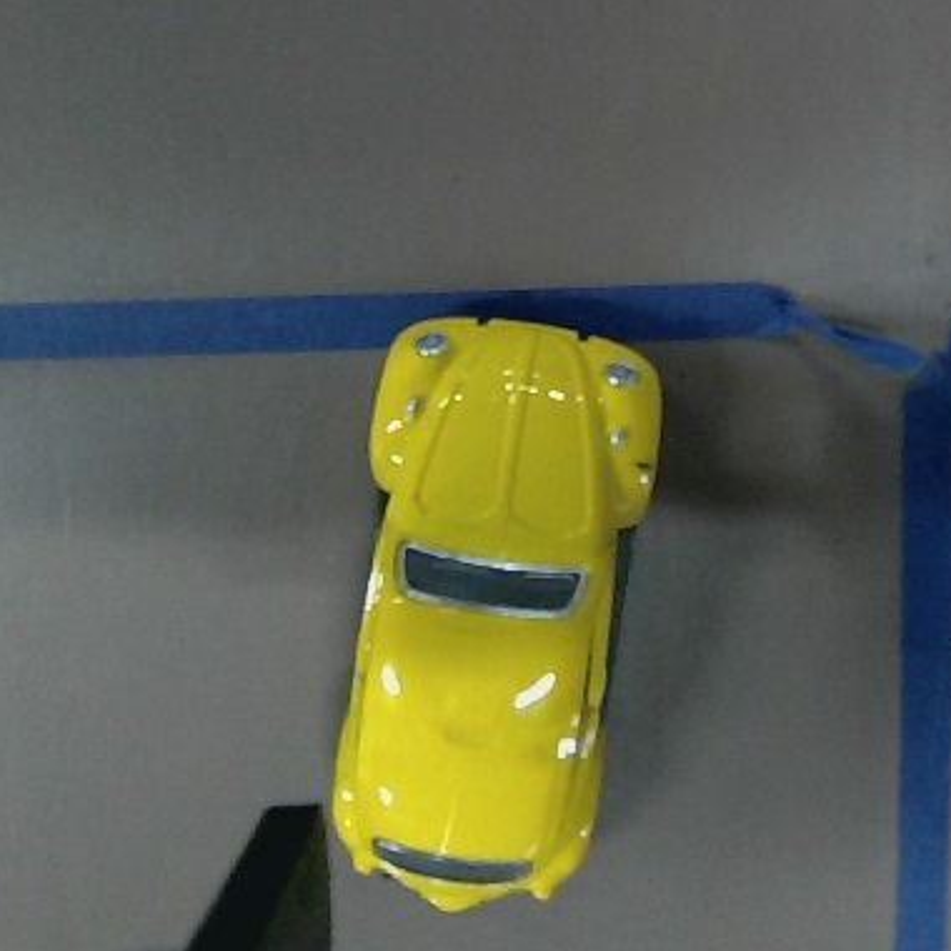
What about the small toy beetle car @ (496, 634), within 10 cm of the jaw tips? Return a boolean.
true
